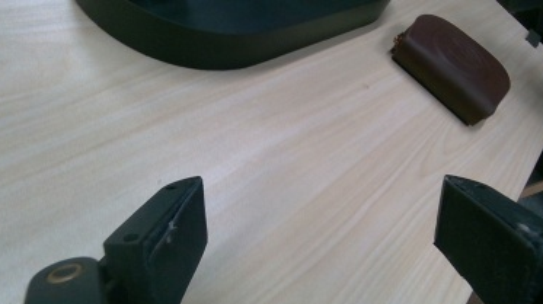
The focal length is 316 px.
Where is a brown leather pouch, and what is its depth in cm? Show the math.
Location: (452, 66)
Edge pixels: (409, 28), (497, 106)
Size in the image = sqrt((497 - 409)**2 + (106 - 28)**2) = 118 px
Real size ~ 9.9 cm
Depth = focal length * real size / size in the image = 316 * 9.9 / 118 = 26.5 cm
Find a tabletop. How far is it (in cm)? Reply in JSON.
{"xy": [274, 168], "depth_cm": 18.1}
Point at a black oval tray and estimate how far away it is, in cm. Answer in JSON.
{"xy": [230, 50], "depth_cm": 18.6}
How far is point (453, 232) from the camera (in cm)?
8.8
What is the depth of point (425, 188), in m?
0.22
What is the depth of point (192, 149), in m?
0.17
